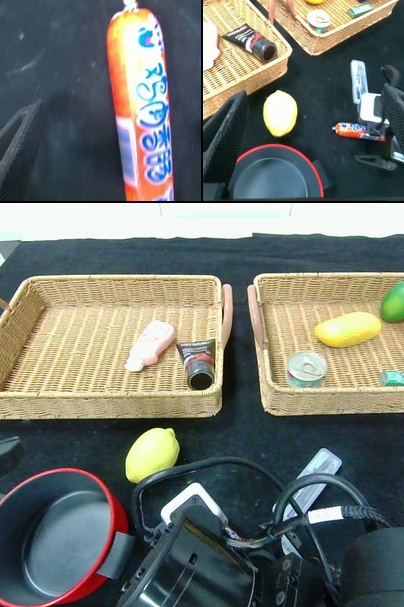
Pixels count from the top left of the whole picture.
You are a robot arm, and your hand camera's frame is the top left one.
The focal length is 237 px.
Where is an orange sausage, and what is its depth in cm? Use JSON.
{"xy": [140, 98], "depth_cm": 11.4}
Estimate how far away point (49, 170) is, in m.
0.147
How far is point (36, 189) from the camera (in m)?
0.150
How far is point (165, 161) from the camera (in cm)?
12.7
